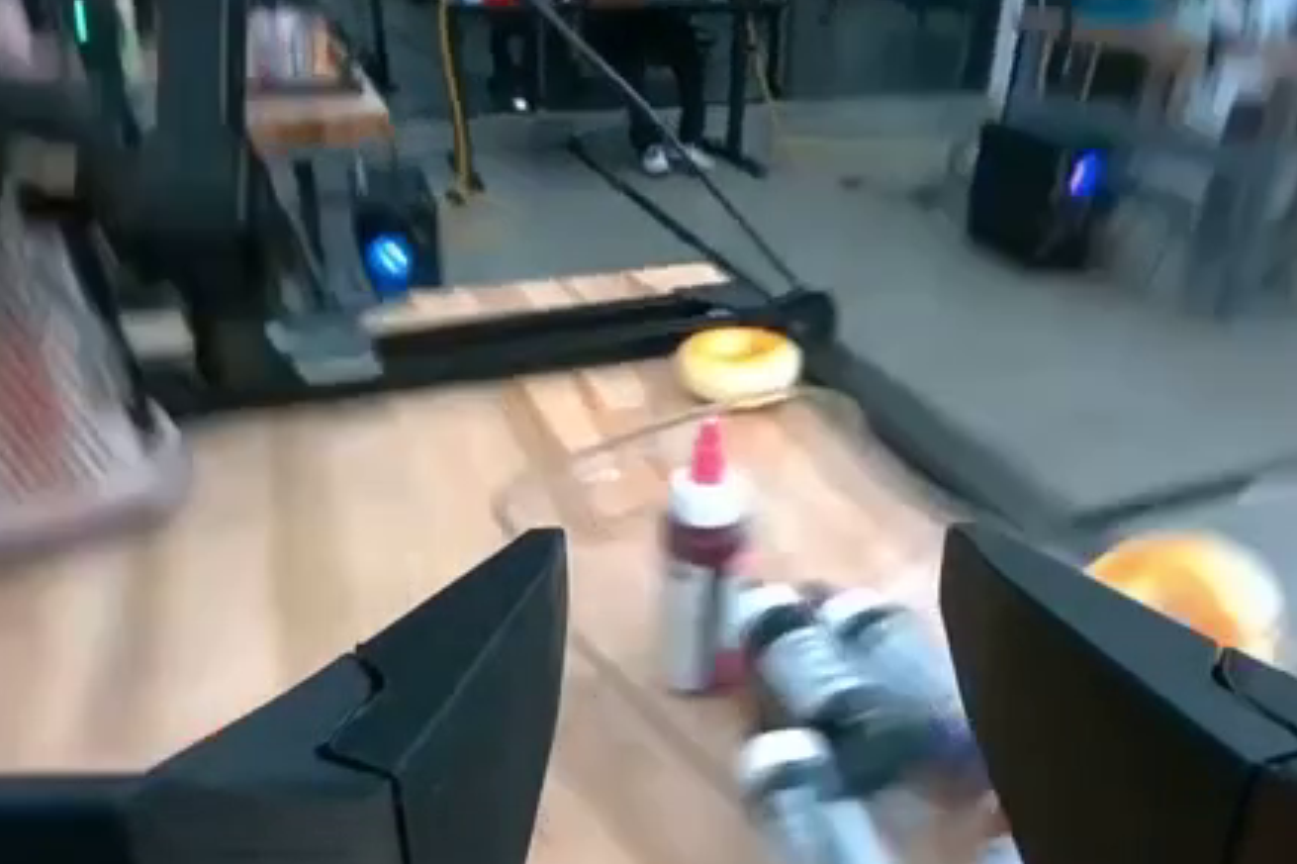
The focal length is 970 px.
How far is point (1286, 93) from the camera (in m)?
2.967
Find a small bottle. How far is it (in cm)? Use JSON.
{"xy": [707, 509], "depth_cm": 37.5}
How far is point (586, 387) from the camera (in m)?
0.675
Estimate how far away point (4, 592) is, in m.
0.458
